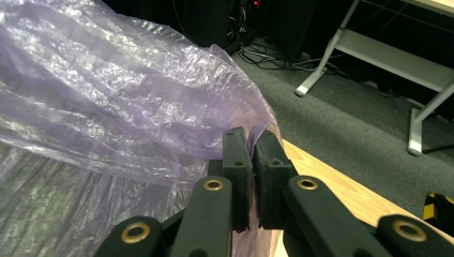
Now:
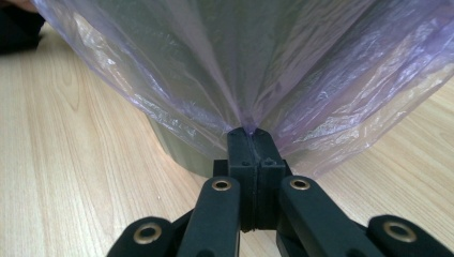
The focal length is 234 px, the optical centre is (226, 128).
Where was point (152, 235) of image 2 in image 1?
on the gripper
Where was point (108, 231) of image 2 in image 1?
out of view
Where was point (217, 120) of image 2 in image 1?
moved
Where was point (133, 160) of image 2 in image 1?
out of view
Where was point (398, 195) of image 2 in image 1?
out of view
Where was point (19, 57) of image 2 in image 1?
out of view
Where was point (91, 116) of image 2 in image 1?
out of view
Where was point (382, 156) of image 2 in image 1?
out of view
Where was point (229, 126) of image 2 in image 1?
moved
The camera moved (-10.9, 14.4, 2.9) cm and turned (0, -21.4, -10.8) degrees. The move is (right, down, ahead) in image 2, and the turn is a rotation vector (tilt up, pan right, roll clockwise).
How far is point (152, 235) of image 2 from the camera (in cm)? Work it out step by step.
Match in image 1: it moves with the camera, so can't triangulate
Depth: about 5.6 cm
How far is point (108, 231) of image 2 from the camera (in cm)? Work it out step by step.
Match in image 1: out of view, so can't triangulate
Depth: about 16.0 cm
